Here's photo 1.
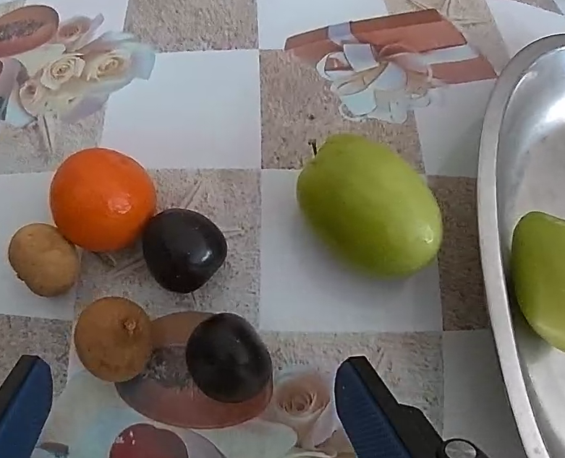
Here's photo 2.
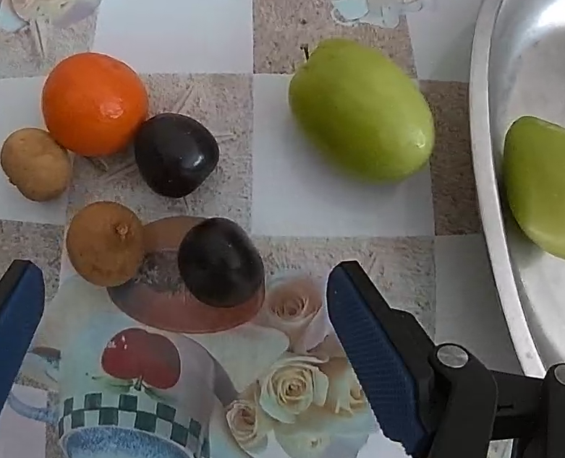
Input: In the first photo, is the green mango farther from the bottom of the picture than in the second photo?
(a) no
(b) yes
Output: a
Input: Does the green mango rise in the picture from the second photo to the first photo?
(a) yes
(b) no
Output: b
